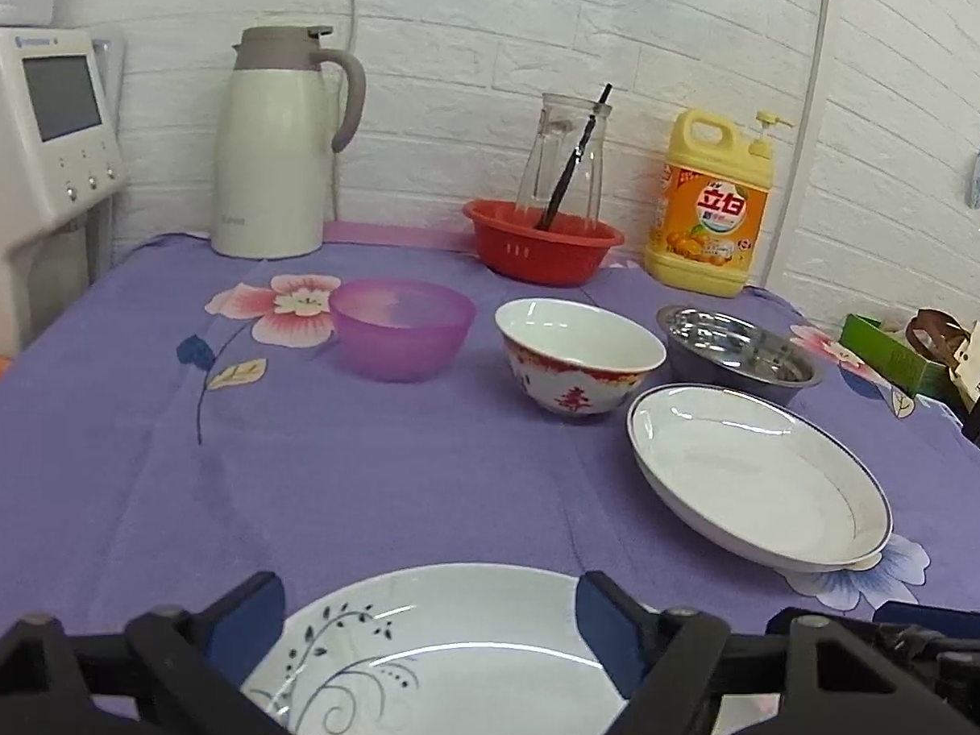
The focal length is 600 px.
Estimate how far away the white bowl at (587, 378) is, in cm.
35.9
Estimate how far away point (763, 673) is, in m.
0.086
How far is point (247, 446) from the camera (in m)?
0.308
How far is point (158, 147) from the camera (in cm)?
62.4
